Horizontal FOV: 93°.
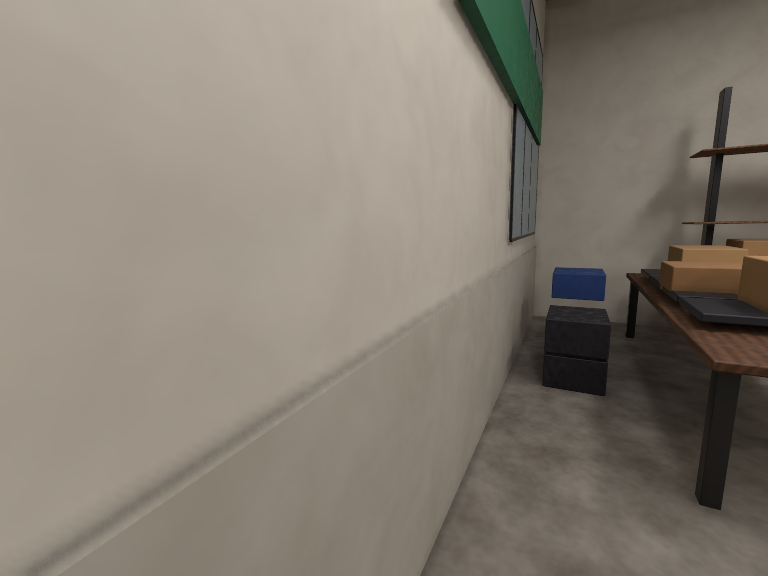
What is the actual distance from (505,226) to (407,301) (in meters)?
1.956

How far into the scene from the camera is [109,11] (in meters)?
0.414

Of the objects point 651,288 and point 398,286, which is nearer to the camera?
point 398,286

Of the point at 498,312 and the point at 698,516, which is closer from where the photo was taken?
the point at 698,516

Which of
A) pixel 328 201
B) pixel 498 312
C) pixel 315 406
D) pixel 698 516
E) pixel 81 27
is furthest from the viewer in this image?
pixel 498 312

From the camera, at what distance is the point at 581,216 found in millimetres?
4800

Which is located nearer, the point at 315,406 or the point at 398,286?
the point at 315,406

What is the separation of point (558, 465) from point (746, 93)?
15.264 feet

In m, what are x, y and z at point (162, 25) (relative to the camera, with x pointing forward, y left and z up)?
(0.467, 0.285, 0.338)

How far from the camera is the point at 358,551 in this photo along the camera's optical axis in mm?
955

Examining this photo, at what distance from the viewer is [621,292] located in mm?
4733

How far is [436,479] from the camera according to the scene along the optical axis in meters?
1.532

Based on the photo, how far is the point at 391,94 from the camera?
103.7 centimetres

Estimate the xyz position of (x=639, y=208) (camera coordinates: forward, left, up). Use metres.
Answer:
(4.500, -3.171, 0.987)

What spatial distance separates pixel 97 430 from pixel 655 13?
603.9 cm

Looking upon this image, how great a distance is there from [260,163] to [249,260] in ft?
0.553

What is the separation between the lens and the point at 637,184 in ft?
14.666

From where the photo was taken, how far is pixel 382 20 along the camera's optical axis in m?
0.967

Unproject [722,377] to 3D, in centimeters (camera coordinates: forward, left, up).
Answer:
(160.6, -150.0, -39.7)

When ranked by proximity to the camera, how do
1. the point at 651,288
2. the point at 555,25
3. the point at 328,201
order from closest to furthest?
the point at 328,201 → the point at 651,288 → the point at 555,25

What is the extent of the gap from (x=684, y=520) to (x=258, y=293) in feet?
7.033

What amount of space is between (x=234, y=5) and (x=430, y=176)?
0.887 metres

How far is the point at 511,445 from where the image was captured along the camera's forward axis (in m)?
2.223
